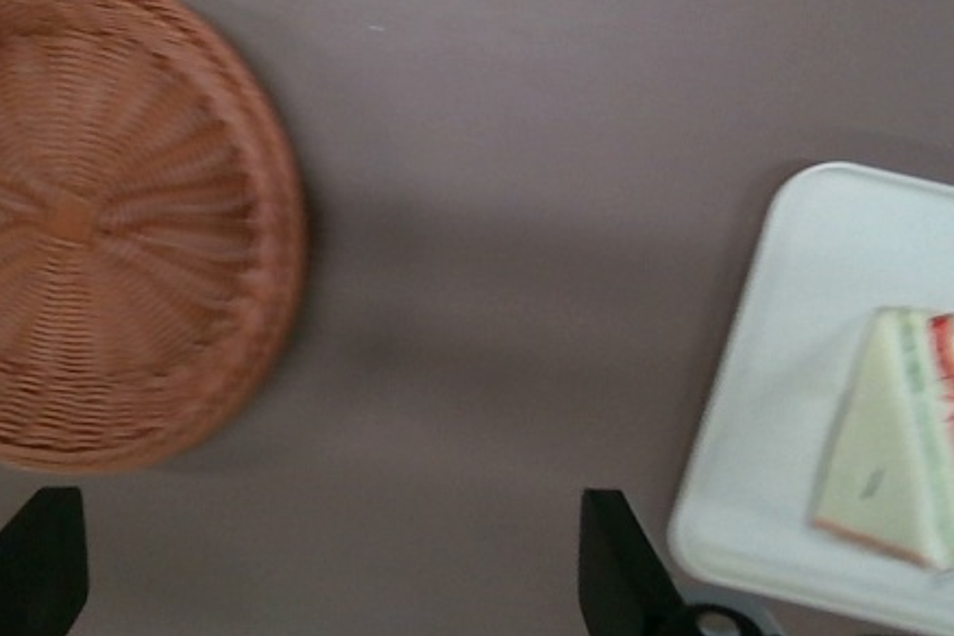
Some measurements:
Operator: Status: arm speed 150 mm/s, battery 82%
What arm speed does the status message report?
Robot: 150 mm/s
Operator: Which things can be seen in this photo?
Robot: A round woven basket, a white tray, a wedge-shaped sandwich and black gripper fingers are in view.
Operator: Along the approach vector, what's the offset from the TCP to the cream tray at pixel [789, 417]? (in inches)
Robot: About 12.8 in.
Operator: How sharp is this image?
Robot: The image is rather soft and slightly blurry.
Operator: gripper to the reddish-brown wicker basket at pixel [49, 210] move?? left right up down fwd back
(in inches)
Robot: Left 7.8 in, then up 0.3 in, then forward 13.9 in.
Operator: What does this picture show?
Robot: It shows a gripper's view of a greyish-brown surface with a woven basket on the left and a sandwich on a pale tray on the right.
Operator: From the tips of the fingers, how far is it to the sandwich at pixel [920, 443]? (in inches)
Robot: About 15.4 in.
